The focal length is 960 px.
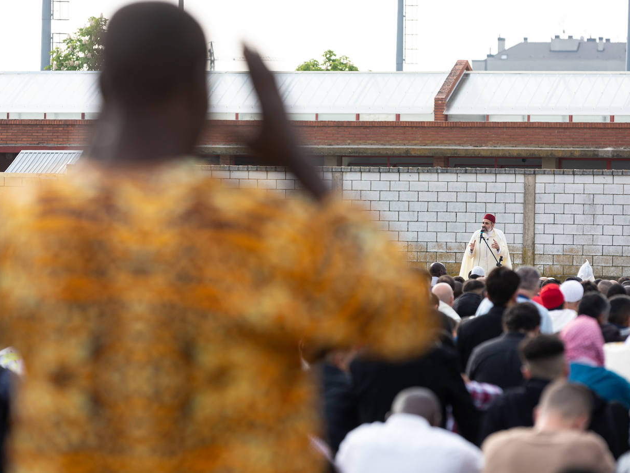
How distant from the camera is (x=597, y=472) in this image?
355cm

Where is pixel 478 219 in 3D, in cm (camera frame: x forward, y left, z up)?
(2131, -362, 38)

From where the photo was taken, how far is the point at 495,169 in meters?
21.2

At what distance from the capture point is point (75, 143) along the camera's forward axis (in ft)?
110

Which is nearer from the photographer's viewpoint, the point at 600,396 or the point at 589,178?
the point at 600,396

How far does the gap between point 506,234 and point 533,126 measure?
1115 cm

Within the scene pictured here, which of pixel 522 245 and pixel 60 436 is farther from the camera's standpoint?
pixel 522 245

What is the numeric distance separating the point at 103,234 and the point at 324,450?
104 centimetres

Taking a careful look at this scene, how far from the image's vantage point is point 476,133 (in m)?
31.7

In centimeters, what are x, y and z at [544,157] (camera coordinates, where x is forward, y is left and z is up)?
(3122, -745, 258)

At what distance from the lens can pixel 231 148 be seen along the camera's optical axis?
94.9 ft

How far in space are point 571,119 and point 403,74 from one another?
663cm

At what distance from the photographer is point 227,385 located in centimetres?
158

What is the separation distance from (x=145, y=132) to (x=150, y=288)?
1.08ft

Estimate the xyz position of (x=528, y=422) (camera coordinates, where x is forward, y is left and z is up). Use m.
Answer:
(4.94, -1.10, -0.95)

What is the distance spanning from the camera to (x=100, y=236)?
5.18 ft

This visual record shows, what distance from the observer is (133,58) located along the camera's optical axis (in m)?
1.73

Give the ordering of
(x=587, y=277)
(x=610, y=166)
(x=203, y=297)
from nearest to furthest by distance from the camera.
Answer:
(x=203, y=297), (x=587, y=277), (x=610, y=166)

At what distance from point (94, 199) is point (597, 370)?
14.8 feet

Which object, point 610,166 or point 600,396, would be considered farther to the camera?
point 610,166

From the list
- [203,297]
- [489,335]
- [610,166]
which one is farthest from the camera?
[610,166]

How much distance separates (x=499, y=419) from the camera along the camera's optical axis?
500 cm

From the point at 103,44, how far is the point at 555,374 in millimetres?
3799
